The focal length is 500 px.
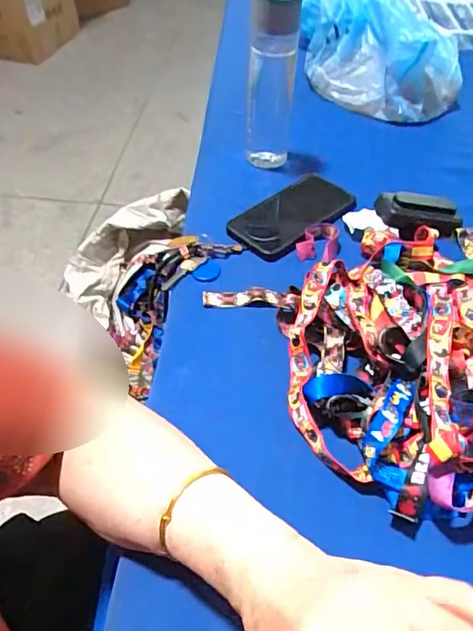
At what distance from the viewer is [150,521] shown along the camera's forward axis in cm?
32.3

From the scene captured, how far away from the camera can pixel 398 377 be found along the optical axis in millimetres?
417

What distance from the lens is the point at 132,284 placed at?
1.119m

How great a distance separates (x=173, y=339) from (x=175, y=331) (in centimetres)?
1.2

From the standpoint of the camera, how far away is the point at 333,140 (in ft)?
2.850

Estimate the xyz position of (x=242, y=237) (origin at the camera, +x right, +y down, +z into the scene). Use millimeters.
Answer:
(8, -90, 593)

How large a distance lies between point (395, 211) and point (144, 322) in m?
0.629

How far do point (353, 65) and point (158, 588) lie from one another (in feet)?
2.757

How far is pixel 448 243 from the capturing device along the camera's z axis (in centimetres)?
58.8

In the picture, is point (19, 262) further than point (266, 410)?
Yes

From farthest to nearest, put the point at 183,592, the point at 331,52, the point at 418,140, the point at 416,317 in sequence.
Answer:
1. the point at 331,52
2. the point at 418,140
3. the point at 416,317
4. the point at 183,592

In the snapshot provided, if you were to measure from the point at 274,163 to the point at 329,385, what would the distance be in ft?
1.280

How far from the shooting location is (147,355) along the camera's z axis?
3.519 ft

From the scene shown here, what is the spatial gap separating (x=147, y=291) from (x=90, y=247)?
0.183 m

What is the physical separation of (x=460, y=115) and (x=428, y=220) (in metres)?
0.344

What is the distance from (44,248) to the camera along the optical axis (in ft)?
5.283

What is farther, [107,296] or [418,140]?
[107,296]

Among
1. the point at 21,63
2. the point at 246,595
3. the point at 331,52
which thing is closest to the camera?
the point at 246,595

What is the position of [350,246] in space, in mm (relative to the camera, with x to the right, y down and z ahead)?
(138, -82, 599)

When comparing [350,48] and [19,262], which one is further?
[19,262]

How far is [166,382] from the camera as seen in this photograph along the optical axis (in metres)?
0.636

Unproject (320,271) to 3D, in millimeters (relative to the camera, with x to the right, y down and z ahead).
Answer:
(86, -45, 511)

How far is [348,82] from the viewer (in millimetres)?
852
